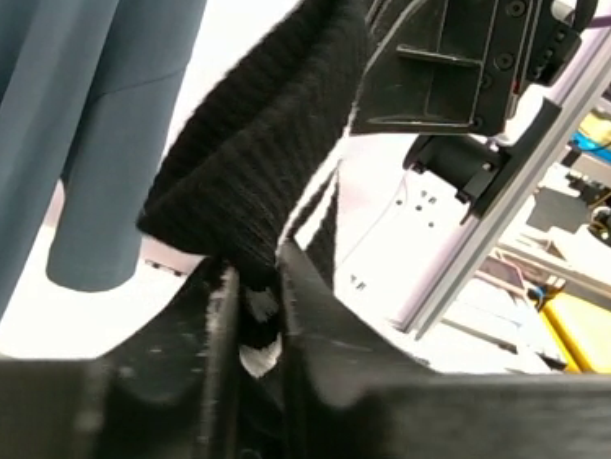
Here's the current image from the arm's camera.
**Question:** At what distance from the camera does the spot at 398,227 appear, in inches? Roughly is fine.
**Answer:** ~22 inches

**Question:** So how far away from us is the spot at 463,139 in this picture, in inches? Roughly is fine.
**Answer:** ~23 inches

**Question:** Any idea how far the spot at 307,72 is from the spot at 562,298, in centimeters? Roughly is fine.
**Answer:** ~263 centimeters

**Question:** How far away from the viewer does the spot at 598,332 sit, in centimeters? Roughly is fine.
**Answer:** ~244 centimeters

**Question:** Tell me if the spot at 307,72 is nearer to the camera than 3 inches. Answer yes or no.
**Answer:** no

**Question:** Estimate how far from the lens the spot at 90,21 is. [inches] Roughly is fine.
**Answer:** ~15 inches

